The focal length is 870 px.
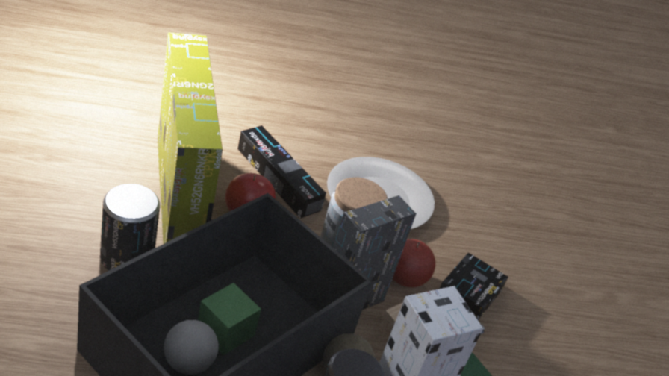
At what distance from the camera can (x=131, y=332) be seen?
111.3 cm

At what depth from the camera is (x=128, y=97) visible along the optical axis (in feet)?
4.89

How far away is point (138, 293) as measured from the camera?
1.10 m

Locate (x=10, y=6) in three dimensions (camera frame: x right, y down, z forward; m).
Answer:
(-0.609, -0.341, 1.624)

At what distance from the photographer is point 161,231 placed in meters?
1.26

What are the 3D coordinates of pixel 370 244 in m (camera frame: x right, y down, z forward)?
(0.047, 0.073, 1.125)

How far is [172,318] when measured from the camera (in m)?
1.15

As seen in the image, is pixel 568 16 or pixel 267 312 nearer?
pixel 267 312

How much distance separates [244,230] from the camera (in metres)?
1.20

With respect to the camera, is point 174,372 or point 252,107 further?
point 252,107

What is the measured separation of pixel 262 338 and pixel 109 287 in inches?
8.74

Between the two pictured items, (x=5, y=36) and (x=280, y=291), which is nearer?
(x=280, y=291)

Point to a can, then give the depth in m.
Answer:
(128, 224), 1.118 m

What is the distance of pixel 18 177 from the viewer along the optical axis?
1.29 m

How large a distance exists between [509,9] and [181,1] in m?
0.79

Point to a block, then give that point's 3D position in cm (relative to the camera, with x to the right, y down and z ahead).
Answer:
(230, 317), at (-13.2, 16.4, 109.5)

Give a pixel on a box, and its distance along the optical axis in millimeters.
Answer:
(187,136), 1113 millimeters

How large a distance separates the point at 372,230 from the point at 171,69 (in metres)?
0.37

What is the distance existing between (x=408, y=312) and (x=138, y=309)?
36.1cm

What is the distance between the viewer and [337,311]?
108.1 cm

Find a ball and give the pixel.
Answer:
[190, 347]
